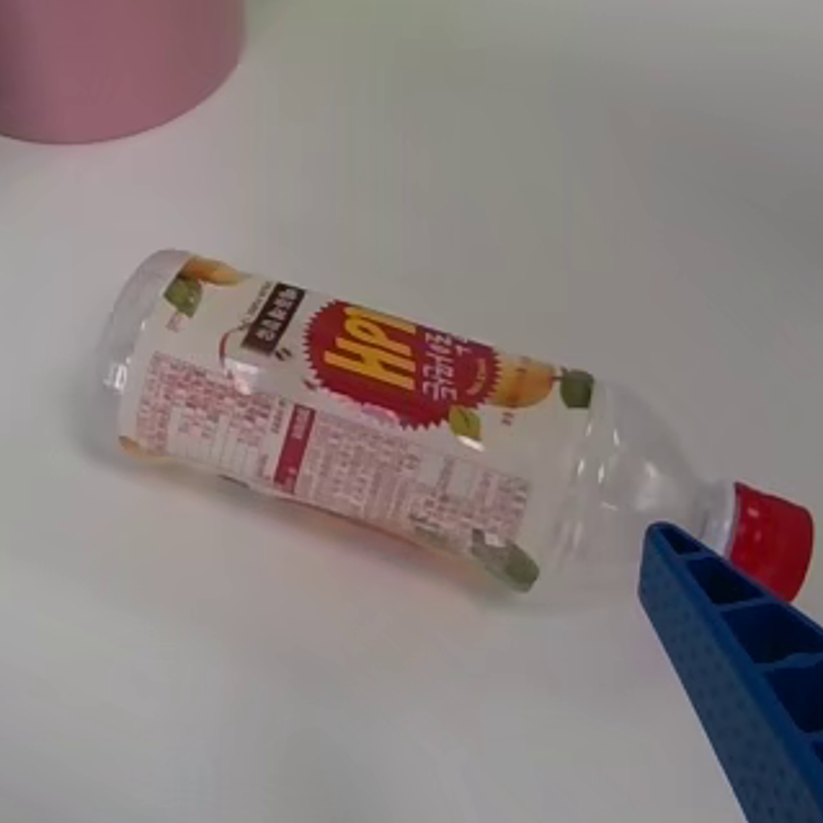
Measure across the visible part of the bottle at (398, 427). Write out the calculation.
True size ≈ 20.8 cm
Edge pixels: (110, 326), (806, 571)
Apparent size = √((806 - 110)² + (571 - 326)²) = 738 px
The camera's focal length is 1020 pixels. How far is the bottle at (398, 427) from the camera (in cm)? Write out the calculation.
Distance from the camera = focal length · true size / apparent size = 1020 · 20.8 / 738 = 28.7 cm
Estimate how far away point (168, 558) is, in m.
0.325
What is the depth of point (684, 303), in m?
0.379
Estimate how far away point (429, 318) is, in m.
0.378
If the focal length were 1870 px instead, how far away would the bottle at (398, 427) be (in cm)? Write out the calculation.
Distance from the camera = focal length · true size / apparent size = 1870 · 20.8 / 738 = 52.7 cm
